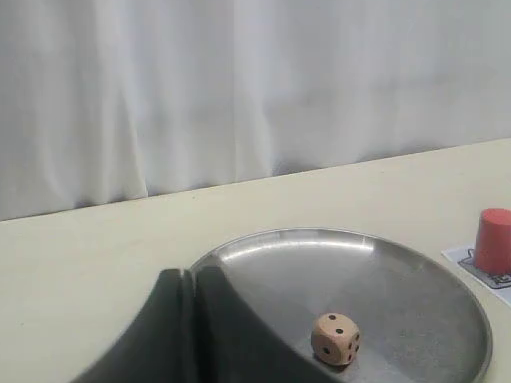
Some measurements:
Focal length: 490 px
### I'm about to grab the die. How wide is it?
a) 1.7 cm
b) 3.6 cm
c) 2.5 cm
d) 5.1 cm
b) 3.6 cm

